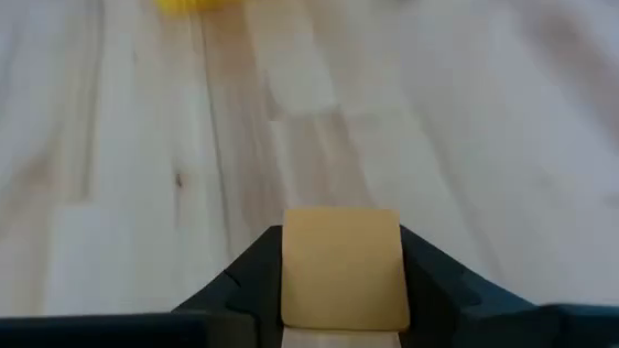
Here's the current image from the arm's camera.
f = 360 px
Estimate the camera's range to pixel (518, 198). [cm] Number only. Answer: 18.9
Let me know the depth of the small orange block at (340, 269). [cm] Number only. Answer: 8.4
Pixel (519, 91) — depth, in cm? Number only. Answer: 22.4
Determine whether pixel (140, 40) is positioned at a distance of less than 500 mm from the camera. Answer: yes
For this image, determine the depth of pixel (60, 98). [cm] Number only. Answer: 23.8
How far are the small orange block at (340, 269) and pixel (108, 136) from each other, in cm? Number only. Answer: 19.8
